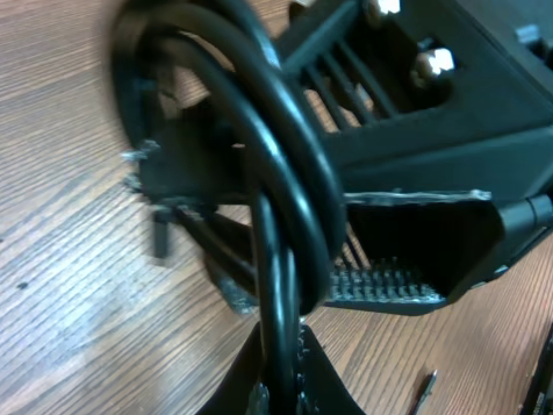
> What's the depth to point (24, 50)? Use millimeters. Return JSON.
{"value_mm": 364}
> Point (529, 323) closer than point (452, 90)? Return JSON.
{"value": false}
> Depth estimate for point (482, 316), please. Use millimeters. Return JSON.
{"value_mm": 459}
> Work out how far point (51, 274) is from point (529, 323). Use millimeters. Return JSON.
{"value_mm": 554}
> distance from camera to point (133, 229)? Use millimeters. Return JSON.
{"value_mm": 337}
